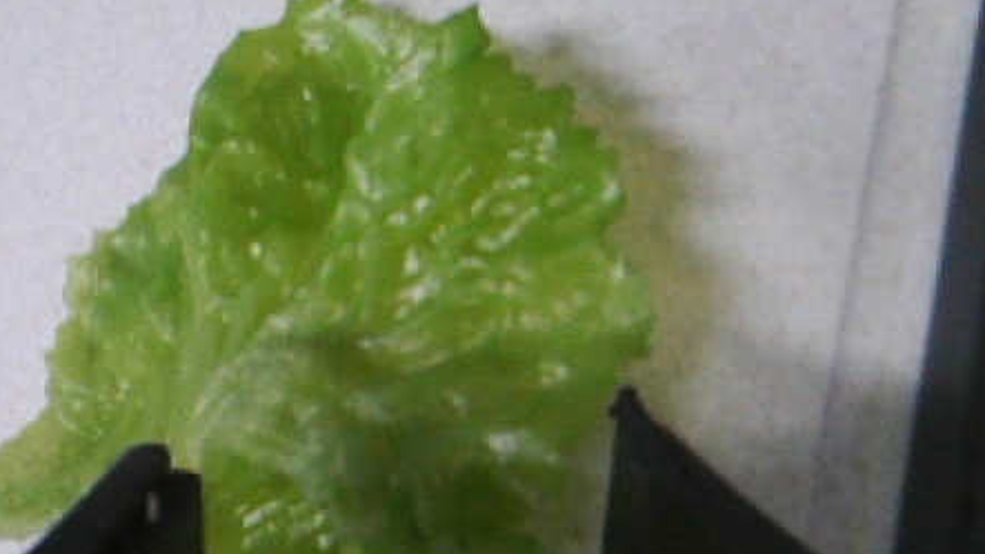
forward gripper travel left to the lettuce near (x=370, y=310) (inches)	1.7
